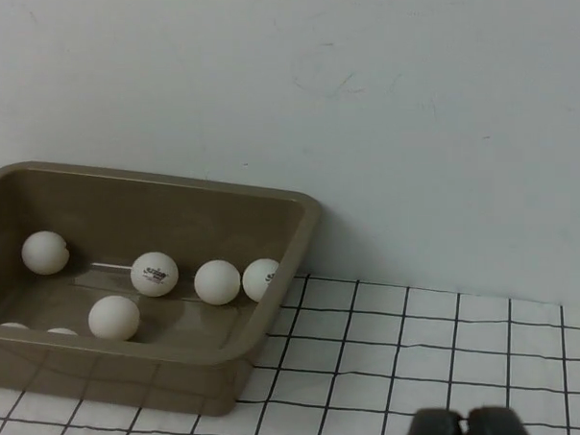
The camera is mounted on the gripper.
> Could you estimate how far the spot at column 236, row 388 is from the camera?
Maybe 66.9 cm.
> Quick one: depth of the spot at column 1, row 25?
About 78.1 cm.
> Distance from the bin seen at column 167, row 213 to the spot at column 498, row 200?
They're about 30.2 cm apart.
